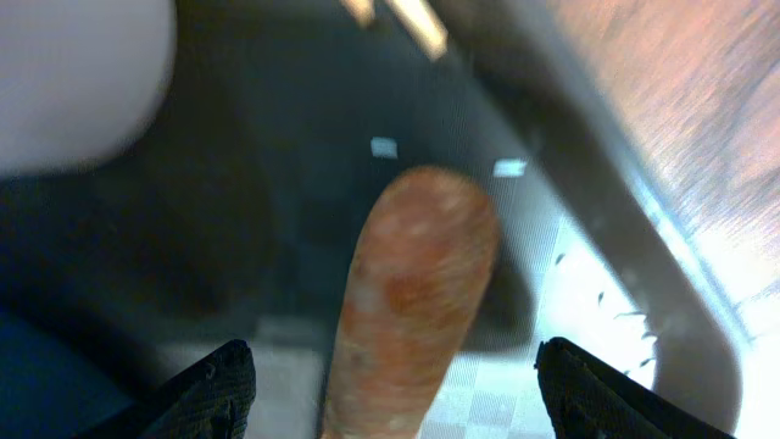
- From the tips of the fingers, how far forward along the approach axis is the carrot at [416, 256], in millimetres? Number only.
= 5
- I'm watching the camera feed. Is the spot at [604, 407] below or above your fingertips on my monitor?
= Below
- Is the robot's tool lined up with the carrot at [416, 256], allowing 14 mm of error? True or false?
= False
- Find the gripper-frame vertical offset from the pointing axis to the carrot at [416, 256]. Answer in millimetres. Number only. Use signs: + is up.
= 26
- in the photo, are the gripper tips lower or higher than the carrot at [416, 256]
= Lower
